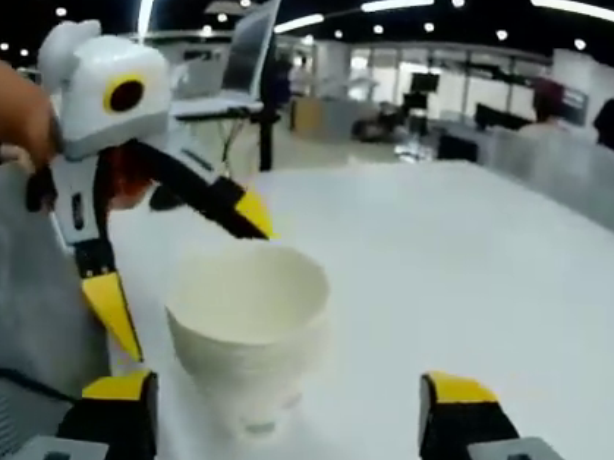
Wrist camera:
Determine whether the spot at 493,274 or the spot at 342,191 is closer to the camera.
I'd say the spot at 493,274.

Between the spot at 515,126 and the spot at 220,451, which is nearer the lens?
Pretty sure it's the spot at 220,451.

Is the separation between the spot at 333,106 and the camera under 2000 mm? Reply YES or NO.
NO

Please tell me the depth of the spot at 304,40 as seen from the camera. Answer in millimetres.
Approximately 5140 mm.

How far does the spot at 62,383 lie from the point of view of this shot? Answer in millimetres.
Roughly 147 mm.

